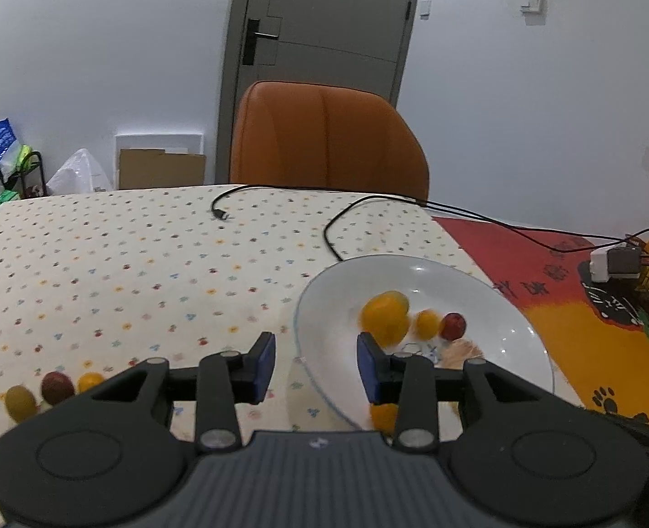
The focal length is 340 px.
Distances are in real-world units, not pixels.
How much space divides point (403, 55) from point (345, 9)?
15.34 inches

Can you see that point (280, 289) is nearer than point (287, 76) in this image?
Yes

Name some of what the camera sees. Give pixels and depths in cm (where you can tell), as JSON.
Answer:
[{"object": "orange chair", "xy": [326, 138], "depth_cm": 67.5}, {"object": "charger", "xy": [615, 263]}, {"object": "black cable", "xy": [326, 228]}, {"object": "white plate", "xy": [412, 259], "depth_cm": 31.9}, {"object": "large orange", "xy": [385, 320], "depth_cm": 25.5}]

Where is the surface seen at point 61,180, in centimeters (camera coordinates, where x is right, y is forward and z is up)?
(-121.7, 118.4, 38.5)

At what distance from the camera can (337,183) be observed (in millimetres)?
713

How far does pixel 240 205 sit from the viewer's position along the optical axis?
1.448 ft

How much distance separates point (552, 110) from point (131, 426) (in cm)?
108.9

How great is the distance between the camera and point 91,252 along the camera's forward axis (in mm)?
303

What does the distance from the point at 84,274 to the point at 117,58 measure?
4.925 ft

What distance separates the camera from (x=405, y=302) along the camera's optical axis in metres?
0.27

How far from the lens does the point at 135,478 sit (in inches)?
1.70

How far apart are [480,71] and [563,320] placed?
1.06 m

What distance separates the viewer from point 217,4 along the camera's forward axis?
3.775ft

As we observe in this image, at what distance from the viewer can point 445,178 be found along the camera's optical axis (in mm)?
1297

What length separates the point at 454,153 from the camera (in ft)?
4.01

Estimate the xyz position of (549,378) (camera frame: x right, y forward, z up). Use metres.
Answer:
(0.174, 0.208, -0.088)

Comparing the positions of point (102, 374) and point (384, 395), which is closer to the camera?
point (384, 395)
